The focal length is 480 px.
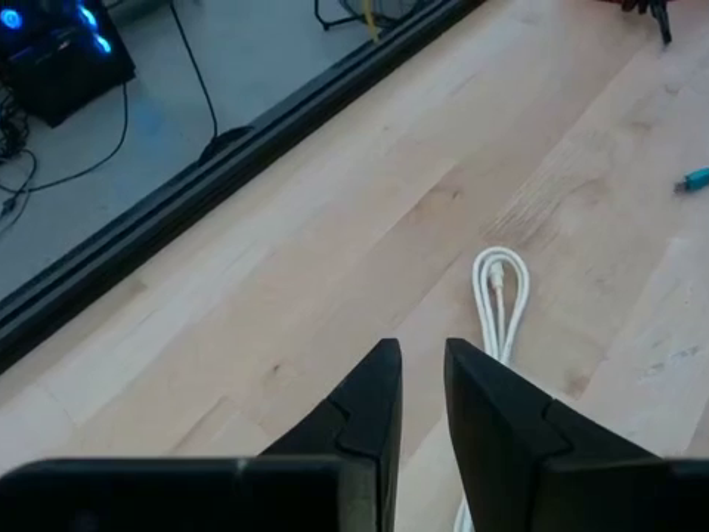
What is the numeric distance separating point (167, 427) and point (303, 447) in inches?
8.25

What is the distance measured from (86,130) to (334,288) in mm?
2103

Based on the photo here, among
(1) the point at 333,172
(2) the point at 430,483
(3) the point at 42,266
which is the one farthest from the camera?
(3) the point at 42,266

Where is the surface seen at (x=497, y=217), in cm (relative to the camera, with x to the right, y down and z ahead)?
(9.0, -3.0, 29.8)

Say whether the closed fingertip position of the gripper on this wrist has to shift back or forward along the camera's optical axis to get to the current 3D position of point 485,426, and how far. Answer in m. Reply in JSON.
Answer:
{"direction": "back", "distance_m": 0.033}

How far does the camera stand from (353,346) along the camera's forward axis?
0.26 meters

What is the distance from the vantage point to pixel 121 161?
5.999 feet

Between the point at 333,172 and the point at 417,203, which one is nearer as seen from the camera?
the point at 417,203

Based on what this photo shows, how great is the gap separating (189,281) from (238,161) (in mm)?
93

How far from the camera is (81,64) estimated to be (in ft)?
6.71

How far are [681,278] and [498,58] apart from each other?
248 mm

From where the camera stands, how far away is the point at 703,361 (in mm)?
224

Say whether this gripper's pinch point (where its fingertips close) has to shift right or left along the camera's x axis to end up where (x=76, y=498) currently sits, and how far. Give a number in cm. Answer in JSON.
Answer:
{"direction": "left", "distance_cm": 3.6}

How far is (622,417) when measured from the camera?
214 mm

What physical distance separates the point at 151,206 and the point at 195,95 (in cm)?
194.2

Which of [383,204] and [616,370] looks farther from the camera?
[383,204]

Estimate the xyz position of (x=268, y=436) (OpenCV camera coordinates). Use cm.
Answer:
(-4.2, 8.3, 23.2)

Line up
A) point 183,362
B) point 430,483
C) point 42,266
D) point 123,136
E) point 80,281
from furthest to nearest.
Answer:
point 123,136, point 42,266, point 80,281, point 183,362, point 430,483

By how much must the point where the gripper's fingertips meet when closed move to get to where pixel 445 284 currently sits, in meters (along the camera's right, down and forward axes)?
(0.037, -0.010, 0.164)

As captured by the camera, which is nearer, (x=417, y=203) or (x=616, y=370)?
(x=616, y=370)

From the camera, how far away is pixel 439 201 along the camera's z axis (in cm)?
31.3

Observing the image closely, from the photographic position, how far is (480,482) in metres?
0.08

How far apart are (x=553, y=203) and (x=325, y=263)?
0.15 m

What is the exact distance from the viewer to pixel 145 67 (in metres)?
2.26

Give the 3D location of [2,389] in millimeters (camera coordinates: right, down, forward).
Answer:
(-194, 68, 269)

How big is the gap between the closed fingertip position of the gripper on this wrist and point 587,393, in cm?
15.5

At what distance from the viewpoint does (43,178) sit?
1.83m
